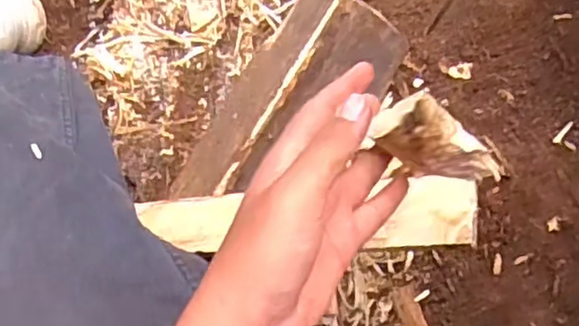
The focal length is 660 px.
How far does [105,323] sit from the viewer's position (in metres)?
0.426

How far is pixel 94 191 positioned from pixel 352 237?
0.216m

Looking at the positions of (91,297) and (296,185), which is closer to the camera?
(296,185)

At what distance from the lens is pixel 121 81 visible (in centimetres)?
70.6

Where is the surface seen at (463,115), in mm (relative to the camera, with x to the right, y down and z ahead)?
(155, -42, 584)

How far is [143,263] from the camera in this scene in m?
0.456

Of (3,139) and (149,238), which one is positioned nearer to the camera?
(149,238)

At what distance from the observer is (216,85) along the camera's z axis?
67.4 centimetres

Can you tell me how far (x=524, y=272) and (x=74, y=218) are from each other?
1.166 feet

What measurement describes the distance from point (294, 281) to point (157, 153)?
1.263 feet

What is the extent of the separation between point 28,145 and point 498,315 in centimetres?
40.1

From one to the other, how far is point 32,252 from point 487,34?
42.8cm

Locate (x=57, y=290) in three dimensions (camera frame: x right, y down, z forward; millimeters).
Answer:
(-150, 82, 432)

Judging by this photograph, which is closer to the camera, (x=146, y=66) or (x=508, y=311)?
(x=508, y=311)

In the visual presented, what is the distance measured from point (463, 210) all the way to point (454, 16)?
0.826 feet

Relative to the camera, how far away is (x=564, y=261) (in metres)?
0.533

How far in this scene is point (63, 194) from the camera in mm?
487

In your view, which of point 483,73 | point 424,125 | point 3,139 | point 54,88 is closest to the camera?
point 424,125

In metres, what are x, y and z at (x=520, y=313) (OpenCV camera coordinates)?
(0.188, 0.122, 0.534)

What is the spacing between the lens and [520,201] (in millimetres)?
548

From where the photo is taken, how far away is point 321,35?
55.4cm

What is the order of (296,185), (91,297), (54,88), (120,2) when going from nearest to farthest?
(296,185)
(91,297)
(54,88)
(120,2)

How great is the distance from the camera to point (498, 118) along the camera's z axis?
577 mm
